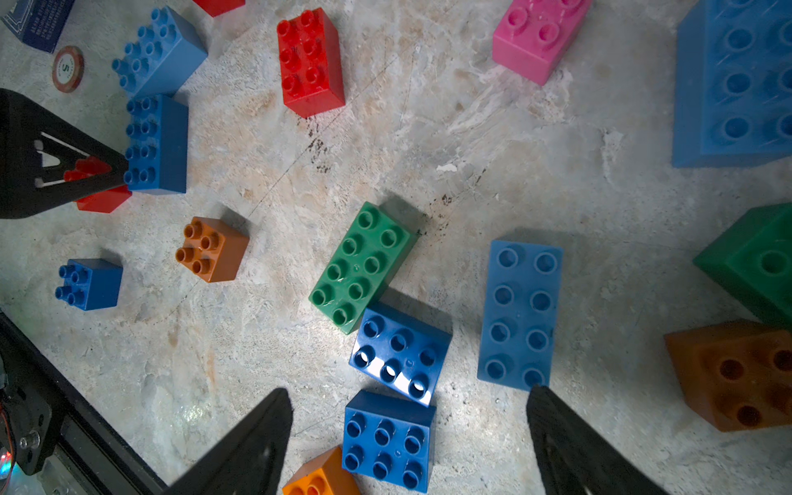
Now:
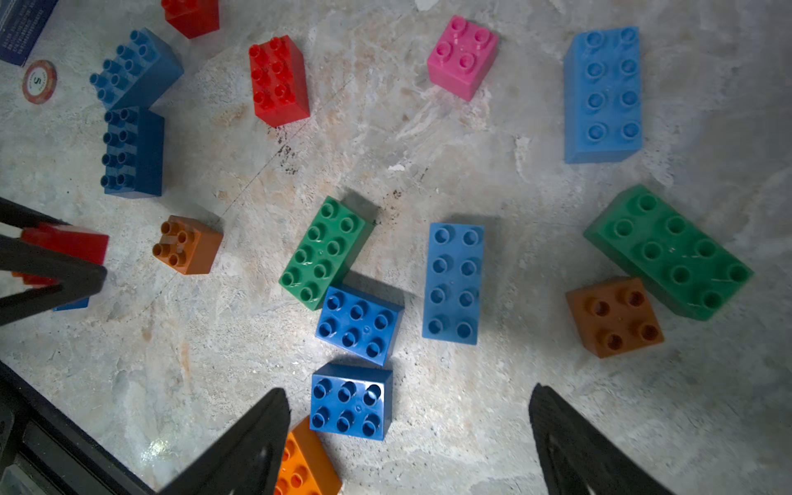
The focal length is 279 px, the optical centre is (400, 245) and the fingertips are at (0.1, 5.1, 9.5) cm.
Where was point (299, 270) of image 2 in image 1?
[332, 287]
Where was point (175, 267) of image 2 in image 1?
[199, 274]
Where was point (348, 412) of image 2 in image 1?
[386, 456]
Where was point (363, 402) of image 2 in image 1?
[404, 447]
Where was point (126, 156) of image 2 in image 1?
[149, 150]
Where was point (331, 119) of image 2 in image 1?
[369, 108]
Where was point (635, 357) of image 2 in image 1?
[768, 429]
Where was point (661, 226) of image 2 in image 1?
out of view
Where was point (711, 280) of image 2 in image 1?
out of view
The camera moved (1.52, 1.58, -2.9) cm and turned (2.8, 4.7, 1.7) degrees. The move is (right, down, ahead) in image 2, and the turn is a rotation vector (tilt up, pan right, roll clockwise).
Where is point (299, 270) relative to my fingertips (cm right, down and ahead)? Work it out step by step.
Match in image 1: (332, 287)
Lens distortion: small
With the camera's turn undone = (332, 287) rotated by (-2.8, -4.7, -1.7) degrees = (308, 305)
Shift in y = 305 − 270 = 35 px
Pixels from centre = 305 − 245 = 60 px
Depth = (focal length × move down − pixels from centre × move ahead) ÷ shift = (279 × 1.58 − 60 × (-2.9)) ÷ 35 = (440.82 − (-174)) ÷ 35 = 614.82 ÷ 35 = 17.6 cm
Right of the camera = (x − centre x) × depth ÷ focal length = (299 − 400) × 17.6 ÷ 279 = -6.4 cm
Down from the camera = (y − centre y) × depth ÷ focal length = (270 − 245) × 17.6 ÷ 279 = 1.6 cm
From the fingertips = (right, down, depth) − fingertips = (-6.4, 1.6, 17.6) − (0.1, 5.1, 9.5) = (-6.5, -3.5, 8.1) cm
Between the fingers? no
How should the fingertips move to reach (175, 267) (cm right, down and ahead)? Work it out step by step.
Match in image 1: (199, 274)
Lens distortion: small
With the camera's turn undone = (199, 274) rotated by (-2.8, -4.7, -1.7) degrees = (162, 297)
Shift in y = 297 − 267 = 30 px
Pixels from centre = 297 − 245 = 52 px
Depth = (focal length × move down − pixels from centre × move ahead) ÷ shift = (279 × 1.58 − 52 × (-2.9)) ÷ 30 = (440.82 − (-150.8)) ÷ 30 = 591.62 ÷ 30 = 19.7 cm
Right of the camera = (x − centre x) × depth ÷ focal length = (175 − 400) × 19.7 ÷ 279 = -15.9 cm
Down from the camera = (y − centre y) × depth ÷ focal length = (267 − 245) × 19.7 ÷ 279 = 1.6 cm
From the fingertips = (right, down, depth) − fingertips = (-15.9, 1.6, 19.7) − (0.1, 5.1, 9.5) = (-16.0, -3.5, 10.2) cm
Between the fingers? no
